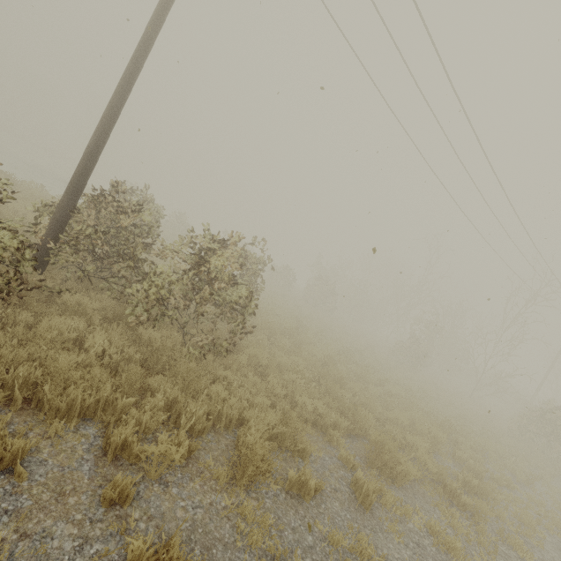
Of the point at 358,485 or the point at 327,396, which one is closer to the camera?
the point at 358,485

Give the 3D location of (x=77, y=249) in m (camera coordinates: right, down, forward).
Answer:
(-4.09, -0.62, 5.69)

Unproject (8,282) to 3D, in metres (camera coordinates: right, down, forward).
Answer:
(-3.89, 0.04, 4.04)

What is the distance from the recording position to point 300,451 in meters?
4.91

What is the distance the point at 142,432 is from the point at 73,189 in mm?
4953

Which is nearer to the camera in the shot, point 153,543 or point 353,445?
point 153,543

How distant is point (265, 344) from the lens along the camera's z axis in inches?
383

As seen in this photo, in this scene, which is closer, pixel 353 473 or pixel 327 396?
pixel 353 473

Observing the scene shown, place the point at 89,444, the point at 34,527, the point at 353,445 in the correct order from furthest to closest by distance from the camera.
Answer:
the point at 353,445
the point at 89,444
the point at 34,527

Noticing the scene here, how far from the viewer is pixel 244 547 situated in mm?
3011

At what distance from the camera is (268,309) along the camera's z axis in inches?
584

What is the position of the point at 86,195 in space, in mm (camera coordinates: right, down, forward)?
(-4144, -1807, 6025)

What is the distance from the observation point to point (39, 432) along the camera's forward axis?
10.0 ft

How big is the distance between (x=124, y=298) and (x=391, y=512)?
7.28 meters

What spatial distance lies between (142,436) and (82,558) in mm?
1442

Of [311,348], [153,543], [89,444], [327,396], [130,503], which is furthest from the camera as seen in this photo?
[311,348]

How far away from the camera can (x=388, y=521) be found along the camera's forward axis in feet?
14.9

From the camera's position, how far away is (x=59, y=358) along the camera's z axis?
4.04 meters

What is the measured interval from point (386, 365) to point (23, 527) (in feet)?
60.2

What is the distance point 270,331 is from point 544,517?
9.56 meters

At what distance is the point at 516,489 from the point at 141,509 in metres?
11.8

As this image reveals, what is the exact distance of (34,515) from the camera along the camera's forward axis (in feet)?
7.81

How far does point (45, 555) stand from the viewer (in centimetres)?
219
